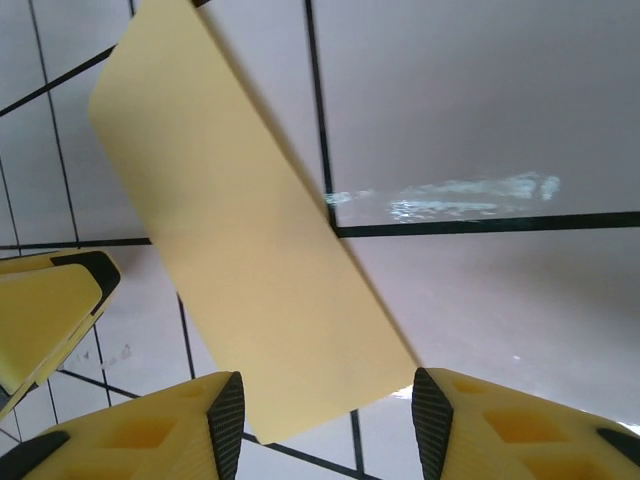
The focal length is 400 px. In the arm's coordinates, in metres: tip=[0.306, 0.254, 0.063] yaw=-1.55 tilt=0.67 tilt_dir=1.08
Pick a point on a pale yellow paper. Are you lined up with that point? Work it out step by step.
Pale yellow paper: pixel (287, 314)
Spot straight below the gripper: (412, 324)
Gap right in the picture ≈ -0.054 m
Gap up in the picture ≈ -0.006 m, after correcting for the viewing angle (in raw pixels, the point is above the landing spot)
Picture right, in the arm's axes = (cos(yaw), sin(yaw)) = (cos(-1.55), sin(-1.55)) = (0.021, -1.000)
Picture up, in the arm's axes = (-sin(yaw), cos(yaw)) = (1.000, 0.021)
Move = gap right × picture right + gap up × picture up = -0.054 × (0.021, -1.000) + (-0.006) × (1.000, 0.021) = (-0.007, 0.054) m
Goal = tip + move = (0.306, 0.254) + (-0.007, 0.054) = (0.299, 0.308) m
Distance to move = √((-0.007)² + 0.054²) = 0.054 m
Lined up (within 0.02 m)? 0.054 ≥ 0.02, so no
